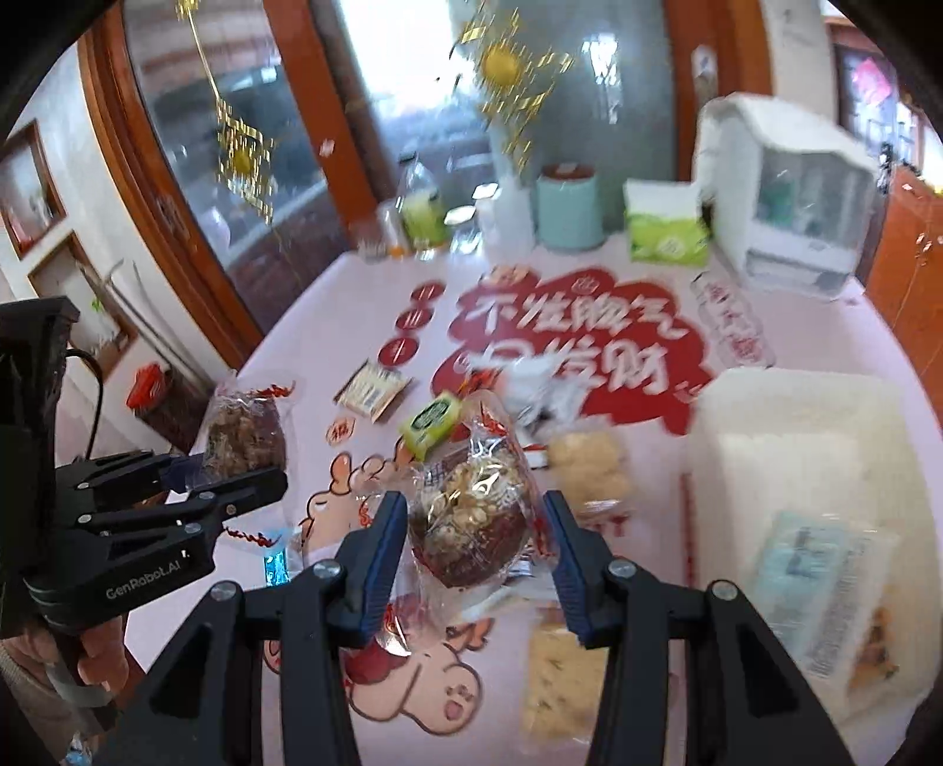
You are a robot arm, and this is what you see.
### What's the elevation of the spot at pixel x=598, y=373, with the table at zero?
~0.0 cm

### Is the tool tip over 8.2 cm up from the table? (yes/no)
yes

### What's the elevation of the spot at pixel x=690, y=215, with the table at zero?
~7.2 cm

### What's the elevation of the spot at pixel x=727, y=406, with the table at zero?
~4.8 cm

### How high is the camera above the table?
~28.1 cm

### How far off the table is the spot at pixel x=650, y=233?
~5.0 cm

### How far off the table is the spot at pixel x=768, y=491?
~0.0 cm

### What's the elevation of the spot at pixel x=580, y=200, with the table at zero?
~9.1 cm

